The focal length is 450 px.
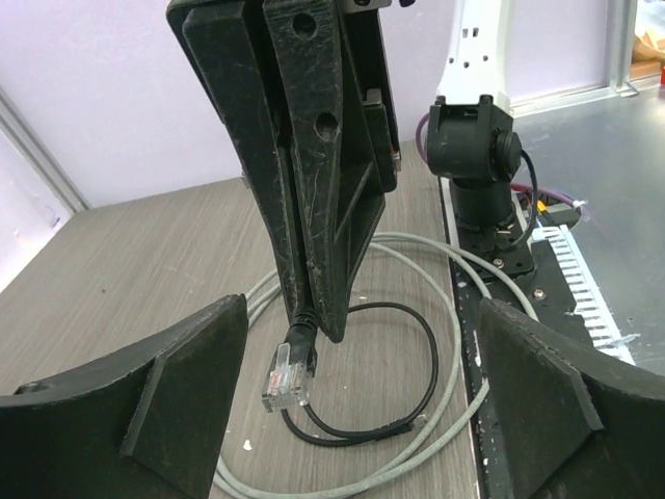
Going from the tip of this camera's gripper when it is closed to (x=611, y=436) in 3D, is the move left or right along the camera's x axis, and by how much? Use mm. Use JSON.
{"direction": "right", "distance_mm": 33}

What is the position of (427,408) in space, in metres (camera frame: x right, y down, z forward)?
(0.079, 0.131, 0.366)

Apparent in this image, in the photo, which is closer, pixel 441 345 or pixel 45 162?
pixel 441 345

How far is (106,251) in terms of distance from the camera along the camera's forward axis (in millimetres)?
757

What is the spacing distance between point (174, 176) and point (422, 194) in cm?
50.7

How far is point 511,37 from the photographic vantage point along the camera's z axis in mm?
668

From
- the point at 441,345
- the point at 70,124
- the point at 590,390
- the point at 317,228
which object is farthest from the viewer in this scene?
the point at 70,124

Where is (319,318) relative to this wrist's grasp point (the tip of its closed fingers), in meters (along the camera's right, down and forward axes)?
(-0.015, 0.007, 0.019)

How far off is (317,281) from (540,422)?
9.2 cm

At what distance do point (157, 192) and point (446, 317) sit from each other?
685 millimetres

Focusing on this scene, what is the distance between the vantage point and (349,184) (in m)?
0.191

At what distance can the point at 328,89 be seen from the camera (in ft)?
0.499

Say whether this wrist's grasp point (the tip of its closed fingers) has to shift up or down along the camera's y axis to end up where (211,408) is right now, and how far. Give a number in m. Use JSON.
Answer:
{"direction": "down", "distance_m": 0.022}

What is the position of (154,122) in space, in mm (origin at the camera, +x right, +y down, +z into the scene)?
(-311, -224, 815)

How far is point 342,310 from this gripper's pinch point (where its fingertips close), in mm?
26

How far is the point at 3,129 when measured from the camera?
83.3 cm

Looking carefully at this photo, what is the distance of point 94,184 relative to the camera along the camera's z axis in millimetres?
912

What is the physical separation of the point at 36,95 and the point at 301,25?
0.850m

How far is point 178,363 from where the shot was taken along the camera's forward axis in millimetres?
99

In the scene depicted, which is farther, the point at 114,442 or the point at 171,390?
the point at 171,390

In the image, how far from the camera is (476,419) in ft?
1.137

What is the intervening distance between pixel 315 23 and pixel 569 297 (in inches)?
14.08

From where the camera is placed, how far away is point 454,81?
1.384 ft

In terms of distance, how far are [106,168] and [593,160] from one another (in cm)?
83.5

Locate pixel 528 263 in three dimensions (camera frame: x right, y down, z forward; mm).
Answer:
(199, 14, 440)

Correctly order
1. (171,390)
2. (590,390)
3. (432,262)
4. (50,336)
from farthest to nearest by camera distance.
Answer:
(50,336), (432,262), (171,390), (590,390)

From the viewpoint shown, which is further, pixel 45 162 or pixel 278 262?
pixel 45 162
